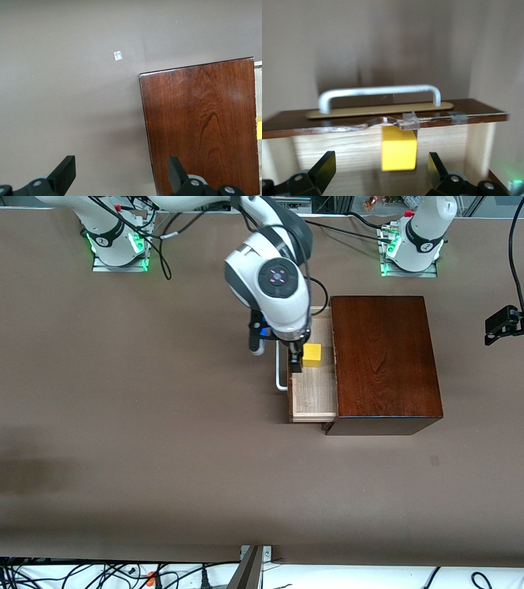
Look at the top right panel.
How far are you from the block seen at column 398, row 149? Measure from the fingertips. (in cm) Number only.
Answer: 4.6
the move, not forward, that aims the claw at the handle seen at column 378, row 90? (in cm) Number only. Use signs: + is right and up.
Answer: -0.7, 6.6
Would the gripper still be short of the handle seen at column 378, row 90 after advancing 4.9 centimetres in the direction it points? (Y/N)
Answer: N
